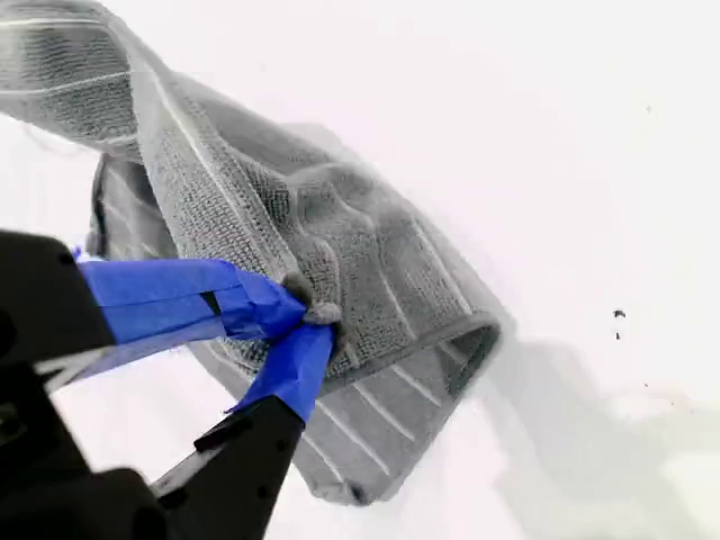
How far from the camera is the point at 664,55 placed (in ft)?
0.56

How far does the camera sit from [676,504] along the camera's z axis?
0.18 meters

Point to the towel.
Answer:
[336,246]

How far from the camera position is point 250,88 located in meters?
0.27

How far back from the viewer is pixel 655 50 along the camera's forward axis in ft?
0.56

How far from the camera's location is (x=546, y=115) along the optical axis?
0.19 metres

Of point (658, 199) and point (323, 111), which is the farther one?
point (323, 111)

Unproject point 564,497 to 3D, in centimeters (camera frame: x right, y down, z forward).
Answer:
(8.0, 9.2, 20.5)

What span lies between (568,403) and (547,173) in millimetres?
89

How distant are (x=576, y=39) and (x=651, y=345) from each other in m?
0.11

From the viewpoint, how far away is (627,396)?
0.615 feet

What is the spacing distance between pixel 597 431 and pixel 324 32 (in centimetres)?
20.8

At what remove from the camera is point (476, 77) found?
20.2 cm

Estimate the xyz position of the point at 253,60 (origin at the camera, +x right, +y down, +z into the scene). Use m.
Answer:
(-0.057, -0.107, 0.262)

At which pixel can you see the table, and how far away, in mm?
(473, 114), 204 mm

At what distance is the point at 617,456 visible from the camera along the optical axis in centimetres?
19.2

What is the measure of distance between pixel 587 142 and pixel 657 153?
2.3cm
